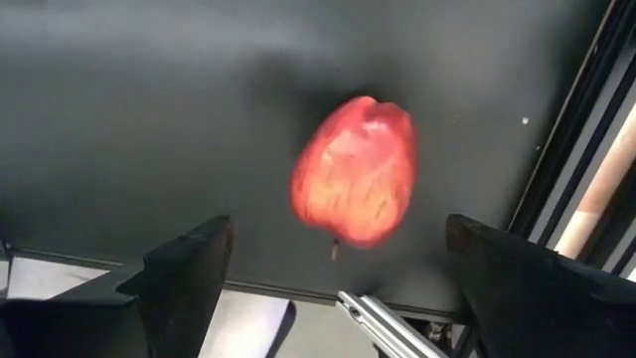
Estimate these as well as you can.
Query: Next: point (542, 169) or the red fruit at (355, 170), which is closer to the camera?
Result: the red fruit at (355, 170)
Query: Next: point (520, 224) or point (18, 197), which is closer to the camera?
Result: point (520, 224)
Query: What's the spatial distance between point (486, 139) and the red fruit at (355, 170) (mm)?
Result: 106 millimetres
Query: Judging from the image, how far is point (542, 169) from point (475, 50) (mm)?
Result: 89 millimetres
